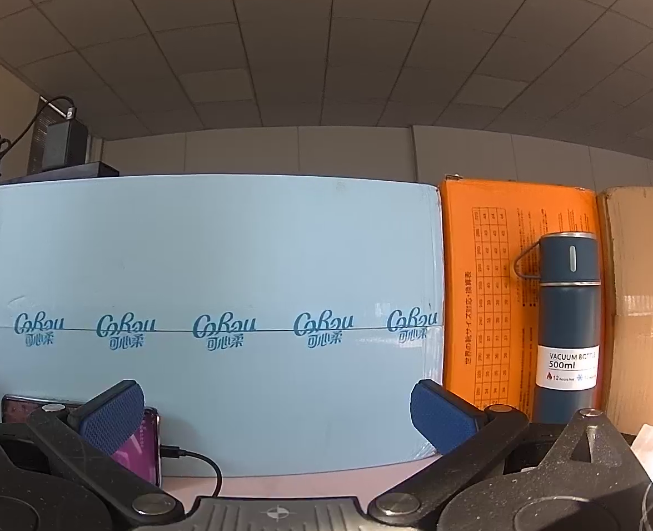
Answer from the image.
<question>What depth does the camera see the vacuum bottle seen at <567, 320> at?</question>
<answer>33.2 centimetres</answer>
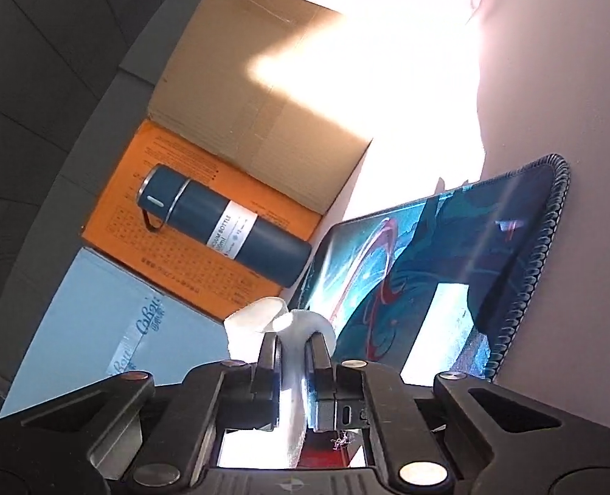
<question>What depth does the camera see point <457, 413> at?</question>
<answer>7.5 centimetres</answer>
